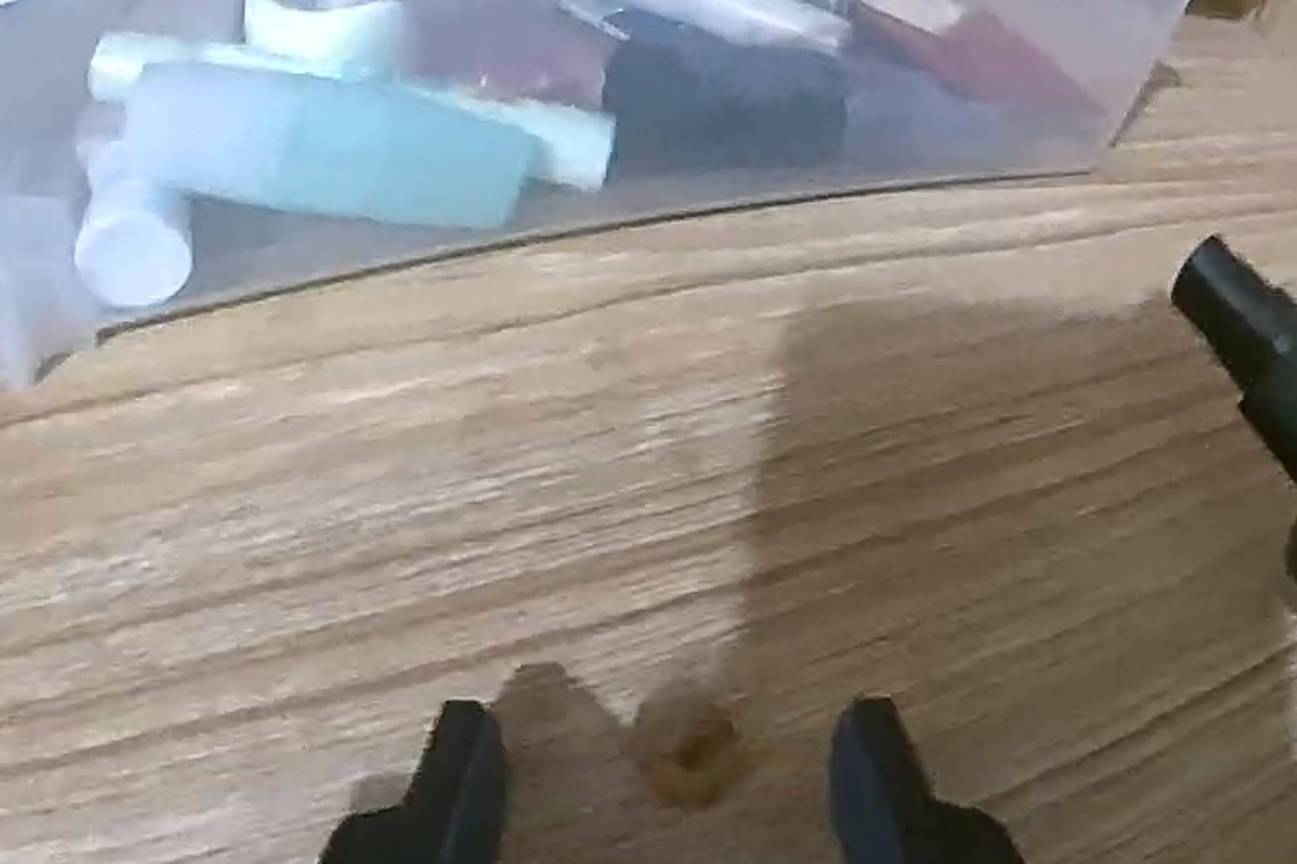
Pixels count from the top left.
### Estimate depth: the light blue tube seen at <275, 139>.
By my estimate, the light blue tube seen at <275, 139> is 14.4 cm from the camera.

